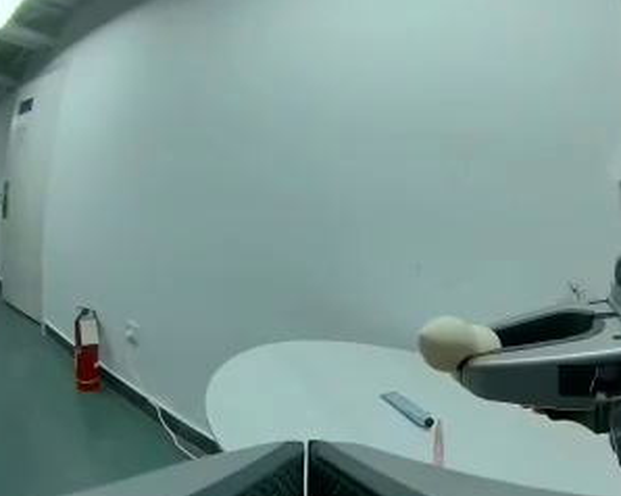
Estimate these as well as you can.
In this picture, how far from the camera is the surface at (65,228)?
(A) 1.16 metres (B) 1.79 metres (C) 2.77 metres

B

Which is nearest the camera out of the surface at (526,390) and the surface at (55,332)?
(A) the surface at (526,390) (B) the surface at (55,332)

A

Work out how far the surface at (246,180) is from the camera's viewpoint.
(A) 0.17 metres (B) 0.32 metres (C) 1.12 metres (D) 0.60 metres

C

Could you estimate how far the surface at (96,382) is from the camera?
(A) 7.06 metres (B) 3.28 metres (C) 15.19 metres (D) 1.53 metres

D

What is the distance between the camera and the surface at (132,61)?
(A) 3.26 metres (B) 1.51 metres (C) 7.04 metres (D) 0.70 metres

B

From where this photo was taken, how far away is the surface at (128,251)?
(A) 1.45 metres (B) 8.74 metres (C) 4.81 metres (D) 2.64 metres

A

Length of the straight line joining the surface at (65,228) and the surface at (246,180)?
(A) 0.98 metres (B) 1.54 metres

B

